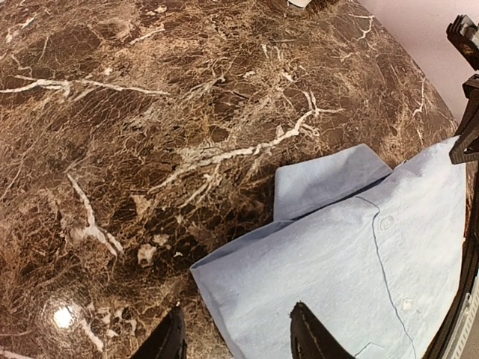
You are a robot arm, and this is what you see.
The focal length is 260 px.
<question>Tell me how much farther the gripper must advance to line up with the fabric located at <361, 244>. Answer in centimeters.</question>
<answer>9.0 centimeters</answer>
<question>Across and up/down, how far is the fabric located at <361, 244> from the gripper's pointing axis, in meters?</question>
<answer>right: 0.104 meters, then down: 0.039 meters</answer>
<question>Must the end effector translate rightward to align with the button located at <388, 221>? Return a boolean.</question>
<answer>true</answer>
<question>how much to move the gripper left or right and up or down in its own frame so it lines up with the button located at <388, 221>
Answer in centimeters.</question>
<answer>right: 13.6 centimeters, then down: 2.8 centimeters</answer>
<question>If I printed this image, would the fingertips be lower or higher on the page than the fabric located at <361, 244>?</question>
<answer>lower</answer>
